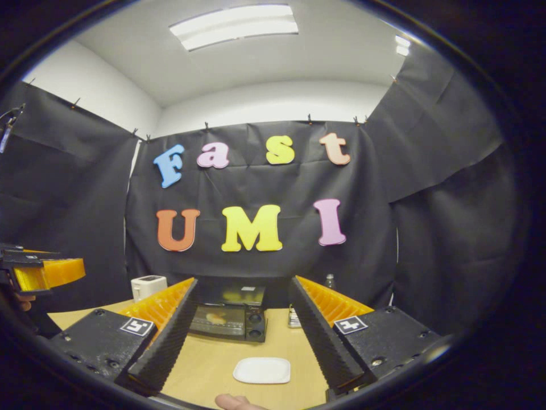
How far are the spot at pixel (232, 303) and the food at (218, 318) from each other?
~4.1 inches
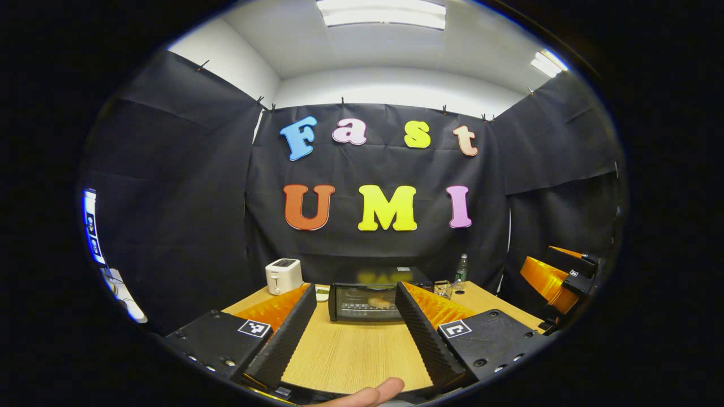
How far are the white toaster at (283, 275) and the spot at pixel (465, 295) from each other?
~30.1 inches
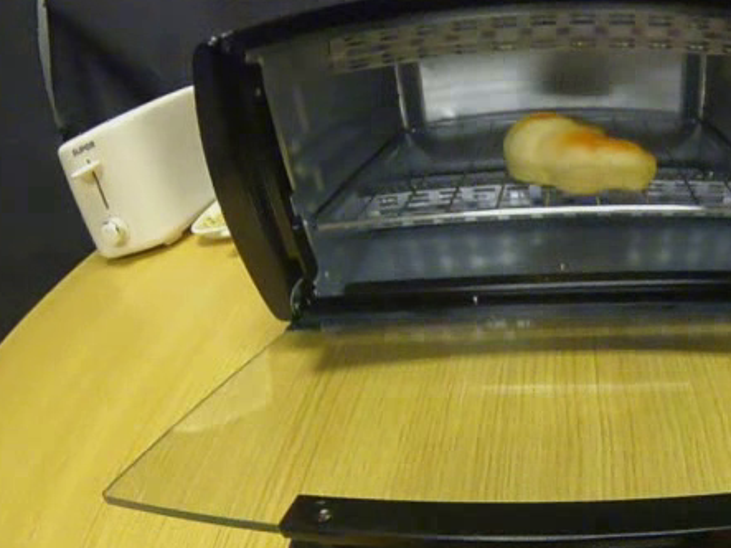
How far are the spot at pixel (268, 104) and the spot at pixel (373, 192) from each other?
~4.2 inches
